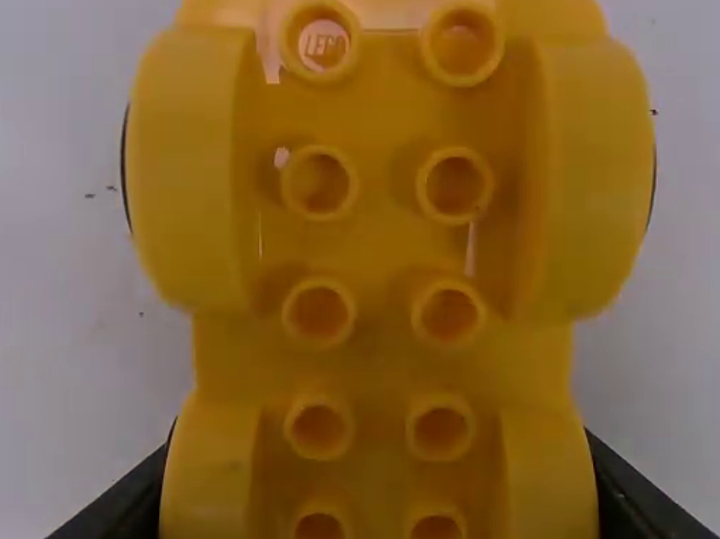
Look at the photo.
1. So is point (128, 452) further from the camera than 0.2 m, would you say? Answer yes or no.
No.
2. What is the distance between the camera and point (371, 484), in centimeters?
8.1
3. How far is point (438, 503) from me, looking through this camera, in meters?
0.078
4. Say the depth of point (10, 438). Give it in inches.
4.6
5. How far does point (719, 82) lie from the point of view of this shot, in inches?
3.3
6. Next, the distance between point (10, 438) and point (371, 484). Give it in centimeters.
8.4
